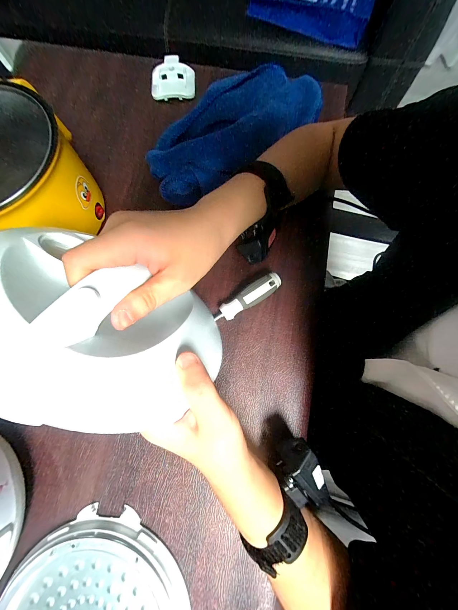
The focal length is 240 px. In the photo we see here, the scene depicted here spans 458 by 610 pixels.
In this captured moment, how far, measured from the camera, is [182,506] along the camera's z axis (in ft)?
0.921

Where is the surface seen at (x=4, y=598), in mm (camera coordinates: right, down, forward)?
(-231, 302, 248)

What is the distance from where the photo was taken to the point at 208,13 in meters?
0.233

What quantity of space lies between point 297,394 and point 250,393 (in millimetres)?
60

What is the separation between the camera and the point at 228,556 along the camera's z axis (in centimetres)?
26.7

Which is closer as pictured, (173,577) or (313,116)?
(173,577)

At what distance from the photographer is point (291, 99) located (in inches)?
13.07

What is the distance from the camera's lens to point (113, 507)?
278 mm

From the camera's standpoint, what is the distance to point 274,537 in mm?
201

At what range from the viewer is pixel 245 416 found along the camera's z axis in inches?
11.87

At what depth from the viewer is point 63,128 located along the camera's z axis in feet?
1.174

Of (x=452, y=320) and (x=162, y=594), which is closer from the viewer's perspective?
(x=452, y=320)

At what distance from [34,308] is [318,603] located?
330mm

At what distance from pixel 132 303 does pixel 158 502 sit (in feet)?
0.872

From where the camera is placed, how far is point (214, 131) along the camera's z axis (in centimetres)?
33.7

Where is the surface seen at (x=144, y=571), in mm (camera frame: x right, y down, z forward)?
(-88, 279, 252)

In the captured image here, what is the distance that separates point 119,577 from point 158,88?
2.304 feet

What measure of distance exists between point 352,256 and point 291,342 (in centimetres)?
106.2

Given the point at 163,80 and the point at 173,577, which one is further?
the point at 163,80

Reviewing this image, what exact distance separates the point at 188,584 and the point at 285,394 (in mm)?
228

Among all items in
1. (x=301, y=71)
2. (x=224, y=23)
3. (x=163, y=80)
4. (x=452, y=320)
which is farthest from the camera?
(x=163, y=80)

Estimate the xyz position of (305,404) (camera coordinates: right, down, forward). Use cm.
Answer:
(9.6, 12.5, 30.3)

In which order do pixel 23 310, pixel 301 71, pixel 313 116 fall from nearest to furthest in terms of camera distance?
1. pixel 23 310
2. pixel 301 71
3. pixel 313 116
